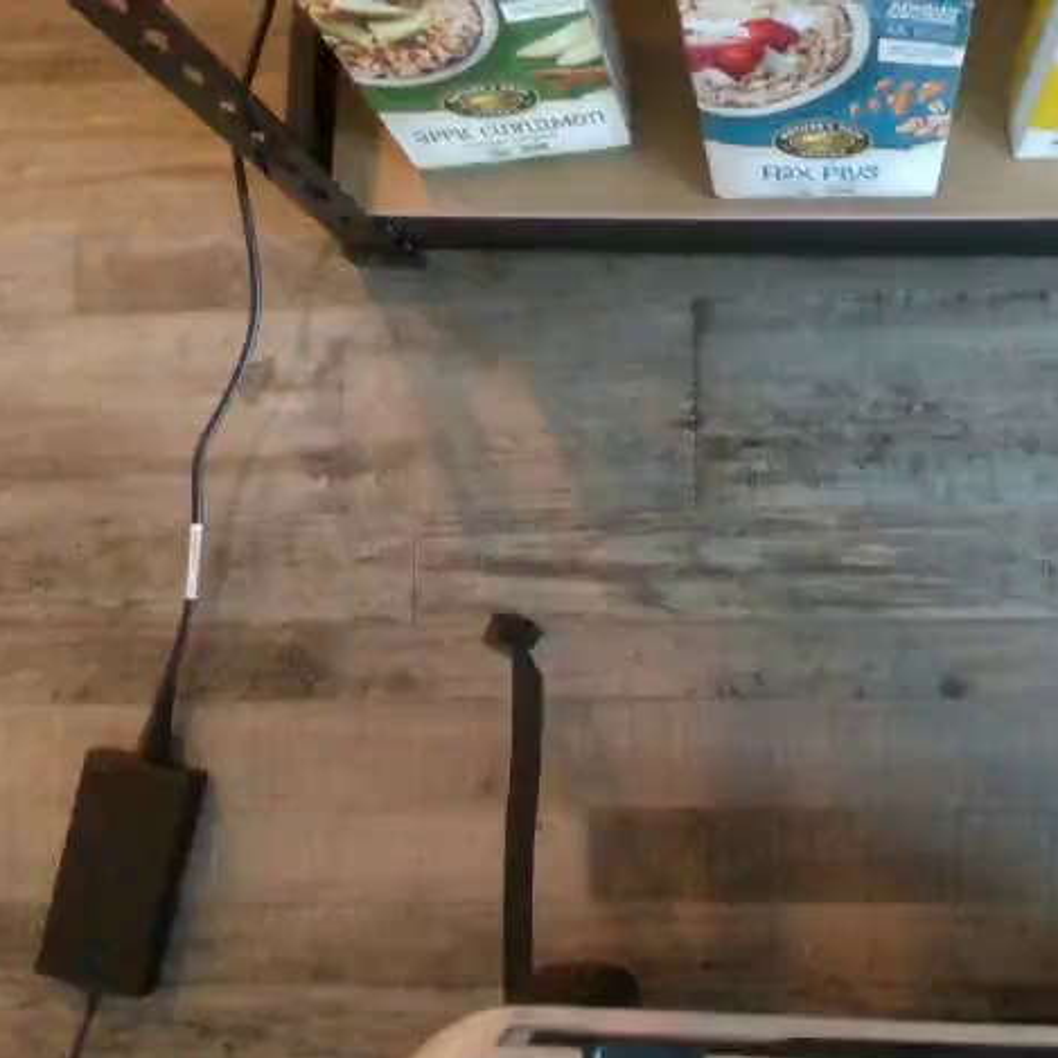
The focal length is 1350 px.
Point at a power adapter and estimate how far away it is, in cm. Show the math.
Position in the image: (136, 806)
Edges: (92, 993), (148, 758)
Apparent size = sqrt((148 - 92)^2 + (993 - 758)^2) = 242 px
True size: about 14.3 cm
Distance = focal length * true size / apparent size = 1350 * 14.3 / 242 = 79.8 cm
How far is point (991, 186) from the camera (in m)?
0.768
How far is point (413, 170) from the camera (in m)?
0.788
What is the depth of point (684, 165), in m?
0.779
